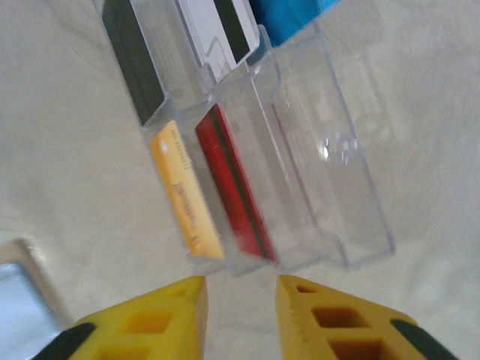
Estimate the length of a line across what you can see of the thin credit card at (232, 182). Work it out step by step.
Physical span ≈ 8.5 cm
Edge pixels: (207, 114), (259, 256)
Span in pixels = √((259 - 207)² + (256 - 114)²) = 151 px
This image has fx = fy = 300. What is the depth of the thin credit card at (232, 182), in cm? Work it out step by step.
Distance = focal length · physical span / span in pixels = 300 · 8.5 / 151 = 16.9 cm
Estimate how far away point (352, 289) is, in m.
0.229
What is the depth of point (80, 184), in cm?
21.6
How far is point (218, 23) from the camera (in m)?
0.145
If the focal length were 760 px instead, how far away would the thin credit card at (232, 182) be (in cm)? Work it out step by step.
Distance = focal length · physical span / span in pixels = 760 · 8.5 / 151 = 42.8 cm
